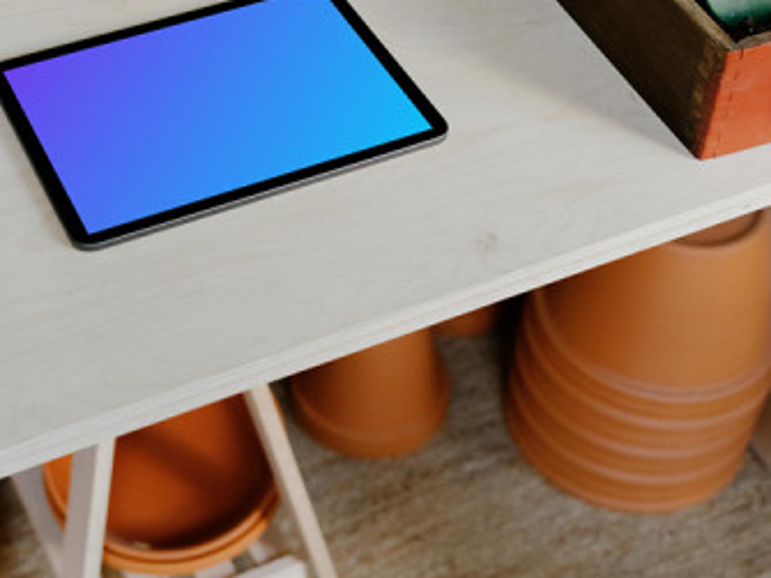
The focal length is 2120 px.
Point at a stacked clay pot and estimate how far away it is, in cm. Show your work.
Position in the image: (376, 399)
Opposite edges: (298, 420), (447, 378)
Span in the image = sqrt((447 - 298)^2 + (420 - 378)^2) = 155 px
Actual span: about 13.1 cm
Distance from the camera = focal length * actual span / span in the image = 2120 * 13.1 / 155 = 179.2 cm
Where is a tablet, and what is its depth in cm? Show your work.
Position in the image: (208, 109)
Opposite edges: (24, 141), (406, 77)
Span in the image = sqrt((406 - 24)^2 + (141 - 77)^2) = 387 px
Actual span: about 25.2 cm
Distance from the camera = focal length * actual span / span in the image = 2120 * 25.2 / 387 = 138.0 cm
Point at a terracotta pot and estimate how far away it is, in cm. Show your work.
Position in the image: (622, 408)
Opposite edges: (512, 383), (749, 429)
Span in the image = sqrt((749 - 512)^2 + (429 - 383)^2) = 241 px
Actual span: about 19.7 cm
Distance from the camera = focal length * actual span / span in the image = 2120 * 19.7 / 241 = 173.3 cm
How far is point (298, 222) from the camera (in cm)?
132.9
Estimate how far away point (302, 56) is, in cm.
141.4
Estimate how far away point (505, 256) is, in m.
1.311
